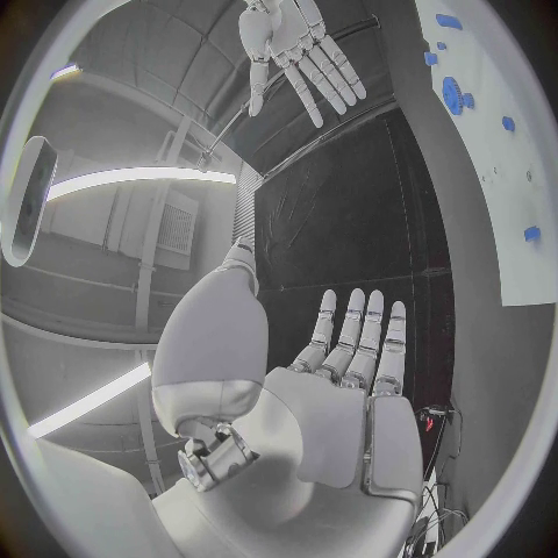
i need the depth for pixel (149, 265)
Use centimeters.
It's about 140.2 cm away.
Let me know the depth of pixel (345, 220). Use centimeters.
Roughly 80.2 cm from the viewpoint.
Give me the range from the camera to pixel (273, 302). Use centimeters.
That's 116.8 cm.
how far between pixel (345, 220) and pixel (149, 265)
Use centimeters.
I get 190.8 cm.
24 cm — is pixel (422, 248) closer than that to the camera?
No.
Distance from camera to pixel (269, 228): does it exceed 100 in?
No.
